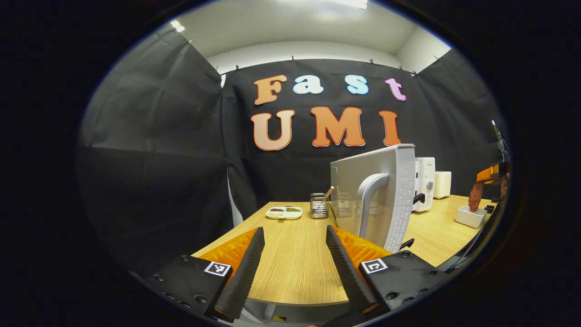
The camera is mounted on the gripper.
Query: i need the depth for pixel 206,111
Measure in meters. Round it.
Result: 0.83 meters, roughly.
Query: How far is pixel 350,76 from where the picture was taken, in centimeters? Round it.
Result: Approximately 91 centimeters.
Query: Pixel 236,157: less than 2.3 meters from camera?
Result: Yes
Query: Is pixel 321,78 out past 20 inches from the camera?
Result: Yes
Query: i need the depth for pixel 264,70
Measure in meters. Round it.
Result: 1.05 meters.
